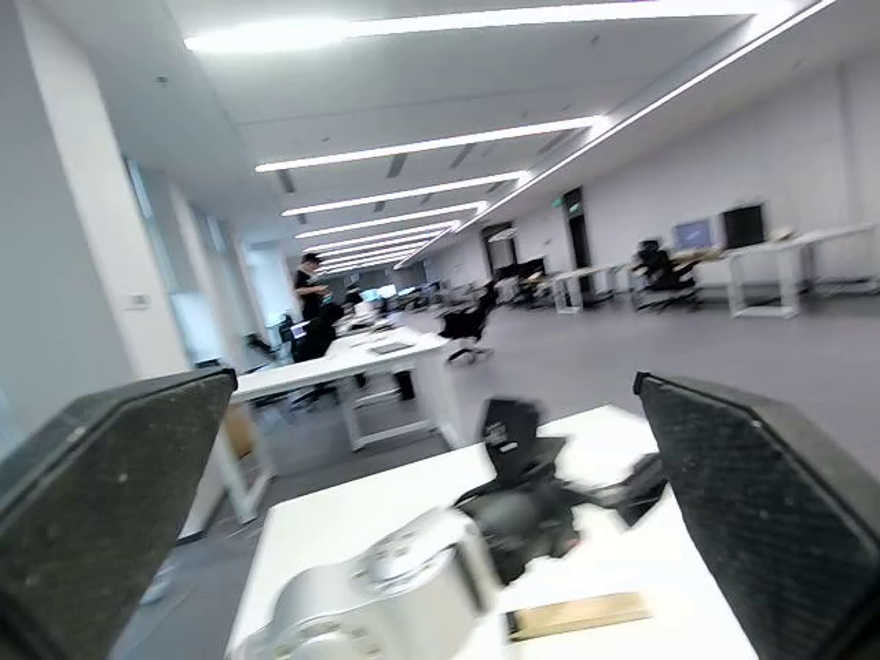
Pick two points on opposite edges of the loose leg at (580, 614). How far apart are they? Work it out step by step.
Physical size ≈ 13.8 cm
Edges: (509, 626), (648, 603)
Size in the image = √((648 − 509)² + (626 − 603)²) = 141 px
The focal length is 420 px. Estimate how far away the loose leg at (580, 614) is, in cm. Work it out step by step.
Distance = focal length × physical size ÷ size in the image = 420 × 13.8 ÷ 141 = 41.1 cm
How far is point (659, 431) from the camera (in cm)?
9.4
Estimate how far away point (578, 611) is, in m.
0.42
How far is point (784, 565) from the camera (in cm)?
6.4
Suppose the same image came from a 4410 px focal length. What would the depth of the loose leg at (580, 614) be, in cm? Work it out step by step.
Distance = focal length × physical size ÷ size in the image = 4410 × 13.8 ÷ 141 = 431.6 cm
